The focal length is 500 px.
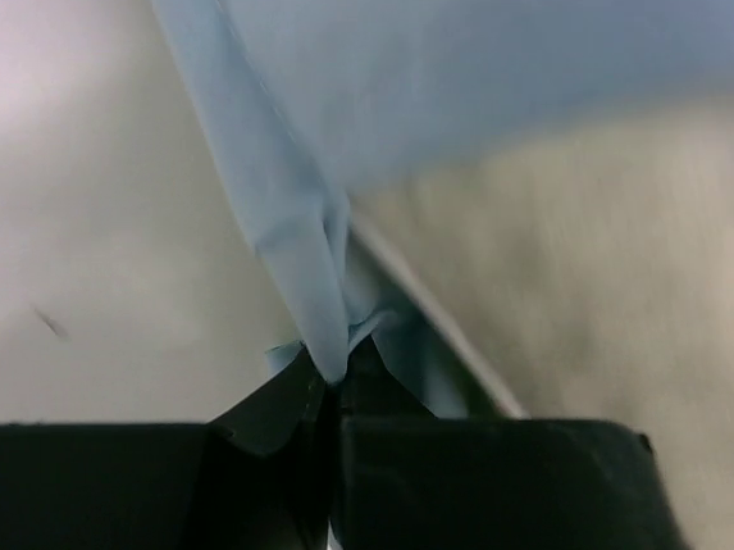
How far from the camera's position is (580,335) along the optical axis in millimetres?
158

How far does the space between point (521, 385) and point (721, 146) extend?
9.3cm

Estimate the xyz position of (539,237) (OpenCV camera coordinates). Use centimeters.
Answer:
(5.2, -1.1, 15.1)

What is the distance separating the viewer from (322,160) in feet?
0.46

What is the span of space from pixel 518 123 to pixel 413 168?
3.3 cm

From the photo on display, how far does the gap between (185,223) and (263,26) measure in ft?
0.18

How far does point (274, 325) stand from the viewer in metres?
0.15

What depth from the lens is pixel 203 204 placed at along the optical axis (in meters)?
0.14

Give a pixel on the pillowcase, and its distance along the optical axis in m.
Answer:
[293, 240], 0.143 m

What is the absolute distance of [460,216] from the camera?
14.7 cm

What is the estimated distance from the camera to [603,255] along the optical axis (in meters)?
0.15

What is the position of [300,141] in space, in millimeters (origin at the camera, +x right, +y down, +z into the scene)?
(-18, -37, 139)

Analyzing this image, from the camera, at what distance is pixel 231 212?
14.0 centimetres

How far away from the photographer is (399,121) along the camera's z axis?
140 millimetres

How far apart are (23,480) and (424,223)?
0.12 metres
